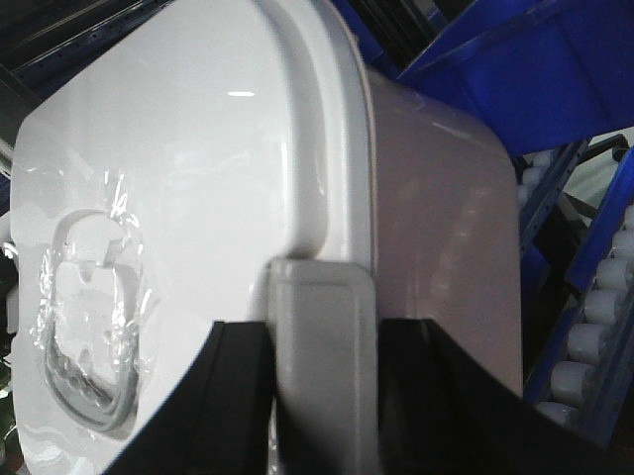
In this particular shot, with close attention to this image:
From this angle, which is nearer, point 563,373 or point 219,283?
point 219,283

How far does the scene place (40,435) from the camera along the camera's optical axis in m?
0.25

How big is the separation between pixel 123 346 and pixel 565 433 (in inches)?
5.80

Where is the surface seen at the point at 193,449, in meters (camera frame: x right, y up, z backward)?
(-0.017, -0.031, -0.068)

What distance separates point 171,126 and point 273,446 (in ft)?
0.33

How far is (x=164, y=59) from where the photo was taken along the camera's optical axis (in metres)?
0.16

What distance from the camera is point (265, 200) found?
123 millimetres

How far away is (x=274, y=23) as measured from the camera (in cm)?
12.9

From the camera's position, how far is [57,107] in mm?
224

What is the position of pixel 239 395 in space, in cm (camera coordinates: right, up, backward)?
(-1.2, -2.9, -8.1)

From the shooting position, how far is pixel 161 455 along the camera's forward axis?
6.6cm

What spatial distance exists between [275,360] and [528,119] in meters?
0.54

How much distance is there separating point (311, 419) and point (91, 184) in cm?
13.8

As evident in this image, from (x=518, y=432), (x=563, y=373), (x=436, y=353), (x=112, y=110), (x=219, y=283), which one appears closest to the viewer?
(x=518, y=432)

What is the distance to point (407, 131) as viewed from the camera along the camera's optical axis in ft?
0.52

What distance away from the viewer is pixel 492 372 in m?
0.21

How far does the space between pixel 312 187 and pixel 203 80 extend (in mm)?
53

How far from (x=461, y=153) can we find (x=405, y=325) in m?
0.11

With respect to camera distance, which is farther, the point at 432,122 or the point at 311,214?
the point at 432,122

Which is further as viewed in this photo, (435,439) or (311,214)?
(311,214)

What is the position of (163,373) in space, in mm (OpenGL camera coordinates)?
(-48, -49, -159)

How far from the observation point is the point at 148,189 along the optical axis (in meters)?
0.16

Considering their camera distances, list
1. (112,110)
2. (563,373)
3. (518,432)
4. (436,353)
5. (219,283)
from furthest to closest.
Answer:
(563,373), (112,110), (219,283), (436,353), (518,432)
